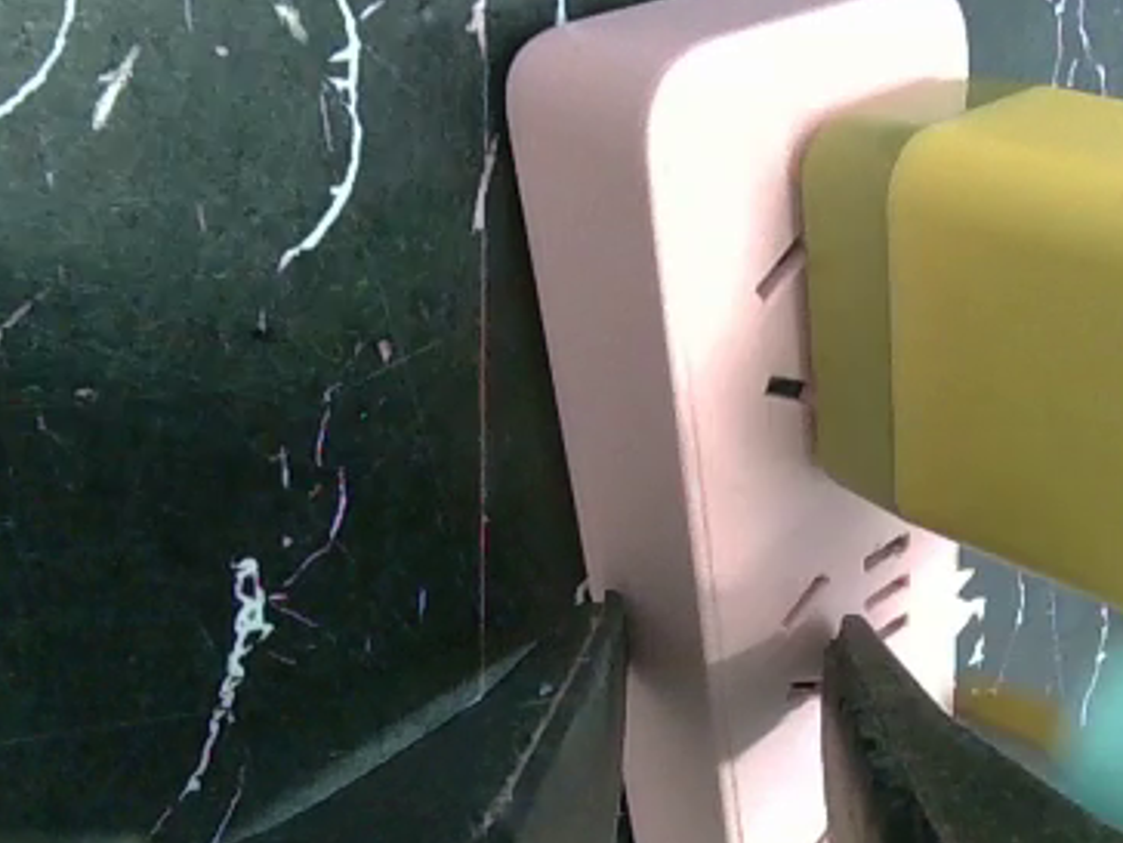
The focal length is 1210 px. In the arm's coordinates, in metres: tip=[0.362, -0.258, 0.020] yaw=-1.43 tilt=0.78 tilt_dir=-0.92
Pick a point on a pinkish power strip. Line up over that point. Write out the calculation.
Pinkish power strip: pixel (664, 115)
Where the gripper would land: (712, 640)
Offset right in the picture ≈ -0.012 m
Offset up in the picture ≈ 0.067 m
Picture right, in the arm's axes = (cos(yaw), sin(yaw)) = (cos(-1.43), sin(-1.43)) = (0.140, -0.990)
Picture up, in the arm's axes = (-sin(yaw), cos(yaw)) = (0.990, 0.140)
Move = offset right · picture right + offset up · picture up = -0.012 · (0.140, -0.990) + 0.067 · (0.990, 0.140) = (0.065, 0.021) m
Target = tip + move = (0.362, -0.258) + (0.065, 0.021) = (0.427, -0.237) m
Distance to move = √(0.065² + 0.021²) = 0.068 m
Lined up already (within 0.02 m)? 0.068 ≥ 0.02, so no
